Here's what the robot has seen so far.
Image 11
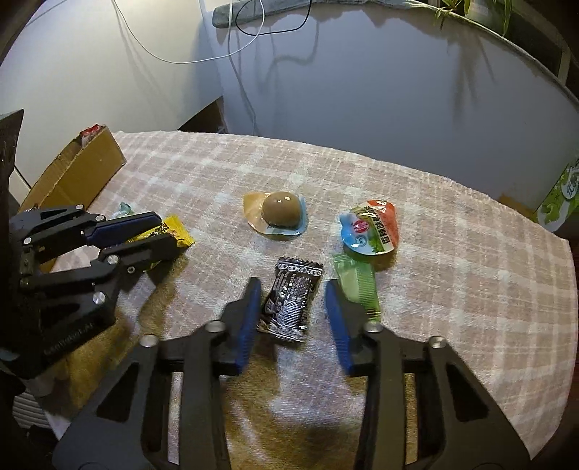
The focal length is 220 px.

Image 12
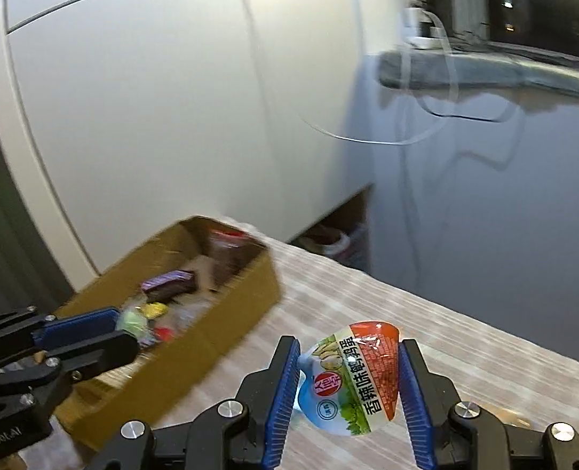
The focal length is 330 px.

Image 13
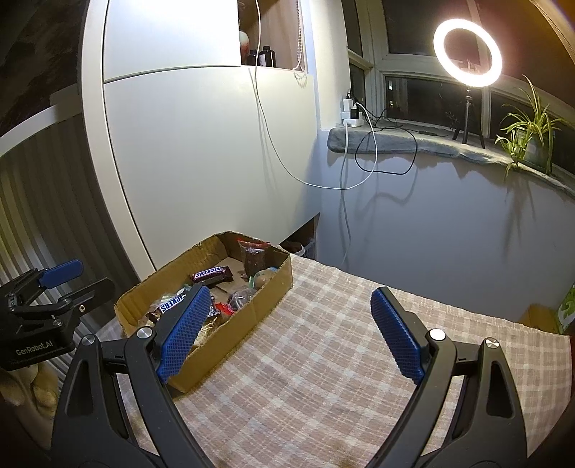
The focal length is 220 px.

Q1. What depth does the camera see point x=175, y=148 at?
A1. Looks like 35.5 cm.

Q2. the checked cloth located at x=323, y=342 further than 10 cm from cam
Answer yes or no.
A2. yes

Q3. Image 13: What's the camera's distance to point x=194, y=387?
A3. That's 20.4 cm.

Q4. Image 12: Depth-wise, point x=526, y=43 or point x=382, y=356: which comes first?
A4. It looks like point x=382, y=356 is nearer.

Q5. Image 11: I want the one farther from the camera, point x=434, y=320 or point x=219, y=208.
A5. Point x=219, y=208 is further.

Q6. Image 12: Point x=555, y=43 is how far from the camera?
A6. About 75.4 cm.

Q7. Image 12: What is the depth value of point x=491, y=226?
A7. Looks like 59.4 cm.

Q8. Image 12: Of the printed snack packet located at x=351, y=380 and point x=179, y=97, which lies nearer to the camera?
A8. The printed snack packet located at x=351, y=380 is closer to the camera.

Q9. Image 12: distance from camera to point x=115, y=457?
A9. About 5.5 cm from the camera.

